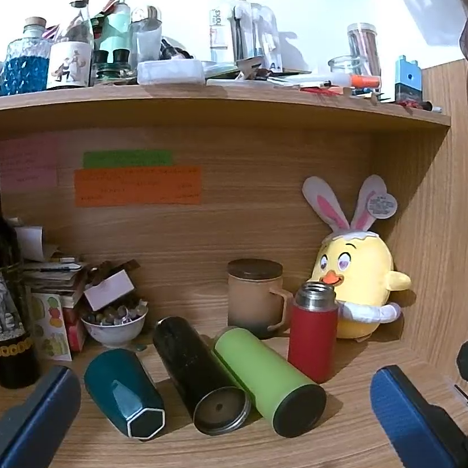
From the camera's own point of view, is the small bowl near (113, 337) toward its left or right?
left
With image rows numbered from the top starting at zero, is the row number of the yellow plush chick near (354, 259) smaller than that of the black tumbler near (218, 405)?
yes
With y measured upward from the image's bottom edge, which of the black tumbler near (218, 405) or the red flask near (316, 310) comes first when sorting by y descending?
the red flask
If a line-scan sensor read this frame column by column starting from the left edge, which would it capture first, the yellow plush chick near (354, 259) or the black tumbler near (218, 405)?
the black tumbler
